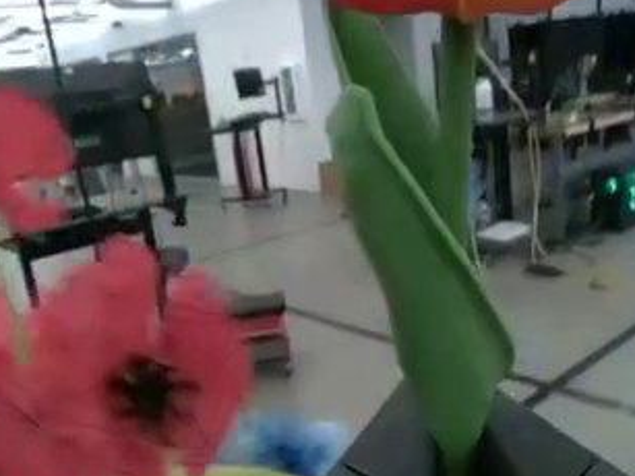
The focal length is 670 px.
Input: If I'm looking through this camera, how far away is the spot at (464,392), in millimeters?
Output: 84 millimeters
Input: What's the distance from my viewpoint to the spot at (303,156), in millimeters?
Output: 6267 millimeters
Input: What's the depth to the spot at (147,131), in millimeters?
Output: 2468 millimeters
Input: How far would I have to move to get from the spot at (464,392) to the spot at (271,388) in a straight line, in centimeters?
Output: 302.3 centimeters
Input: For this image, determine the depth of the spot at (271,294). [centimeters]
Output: 312.5 centimeters
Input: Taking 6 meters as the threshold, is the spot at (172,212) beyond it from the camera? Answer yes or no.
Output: No
